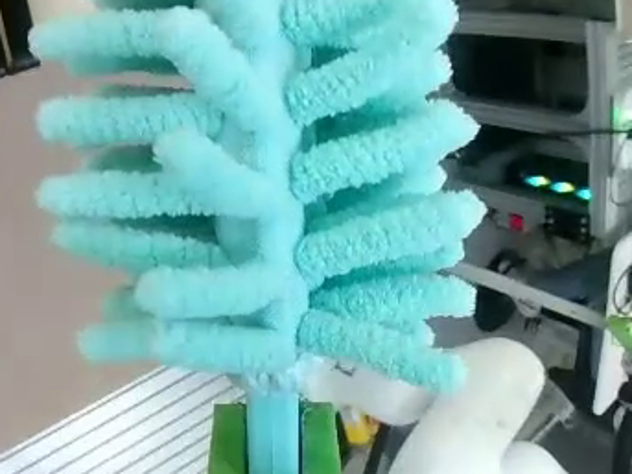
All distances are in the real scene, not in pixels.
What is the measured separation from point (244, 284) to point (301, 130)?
0.027 meters

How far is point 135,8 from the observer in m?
0.114

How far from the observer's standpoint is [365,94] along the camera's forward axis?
10.7cm

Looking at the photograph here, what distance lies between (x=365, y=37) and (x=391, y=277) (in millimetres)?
42

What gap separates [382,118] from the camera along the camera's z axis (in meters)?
0.113

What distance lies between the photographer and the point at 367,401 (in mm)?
897

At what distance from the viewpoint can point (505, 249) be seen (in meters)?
2.427

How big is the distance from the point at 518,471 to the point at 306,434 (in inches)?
32.26

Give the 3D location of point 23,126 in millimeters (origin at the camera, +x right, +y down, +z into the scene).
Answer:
(-274, -108, 583)

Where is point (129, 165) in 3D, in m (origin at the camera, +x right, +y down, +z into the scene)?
(-0.032, -0.013, 0.112)

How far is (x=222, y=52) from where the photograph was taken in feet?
0.317

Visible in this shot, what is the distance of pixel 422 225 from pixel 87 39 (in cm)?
6.3

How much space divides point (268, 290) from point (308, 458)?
36mm

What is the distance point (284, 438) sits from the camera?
0.120m

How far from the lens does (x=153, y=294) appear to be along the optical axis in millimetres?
105

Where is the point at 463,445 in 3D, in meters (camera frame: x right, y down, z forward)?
(0.194, 0.266, 0.823)

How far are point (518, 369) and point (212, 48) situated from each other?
0.847 metres

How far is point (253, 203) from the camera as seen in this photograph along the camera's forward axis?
0.104 metres
